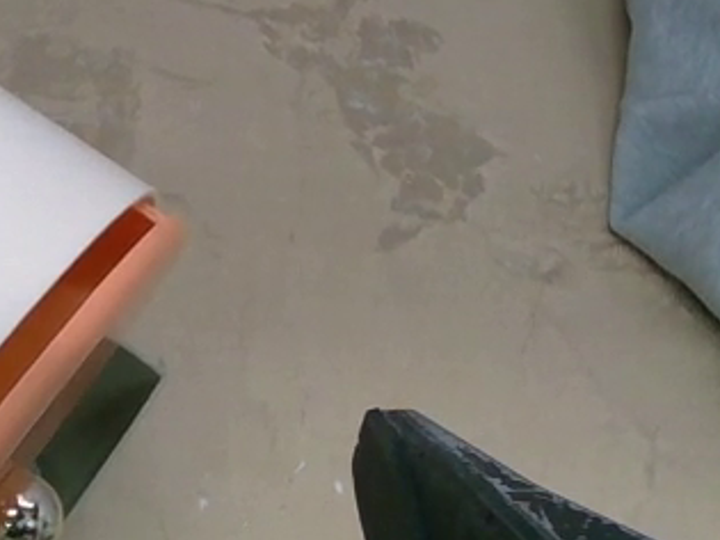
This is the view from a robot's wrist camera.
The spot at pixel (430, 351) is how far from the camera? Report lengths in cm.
55.3 cm
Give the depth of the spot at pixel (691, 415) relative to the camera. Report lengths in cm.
61.1 cm
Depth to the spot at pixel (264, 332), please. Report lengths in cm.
51.3 cm
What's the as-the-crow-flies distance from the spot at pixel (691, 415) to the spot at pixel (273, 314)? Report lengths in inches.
10.0 in
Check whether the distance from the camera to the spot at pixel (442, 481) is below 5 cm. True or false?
False
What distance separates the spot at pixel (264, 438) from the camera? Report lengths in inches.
19.2 in
